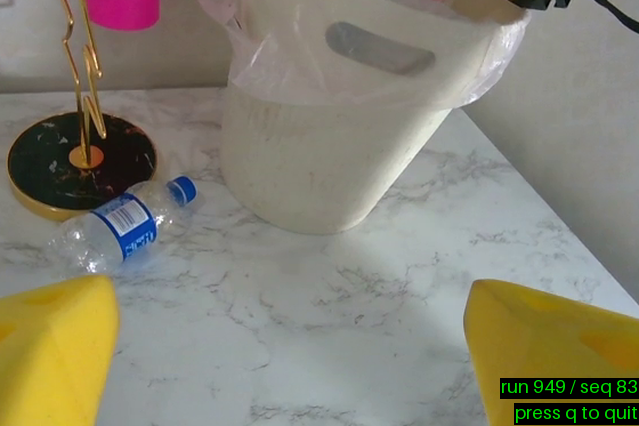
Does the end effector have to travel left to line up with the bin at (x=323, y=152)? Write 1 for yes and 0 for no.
0
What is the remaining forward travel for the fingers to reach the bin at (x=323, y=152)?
About 316 mm along the axis.
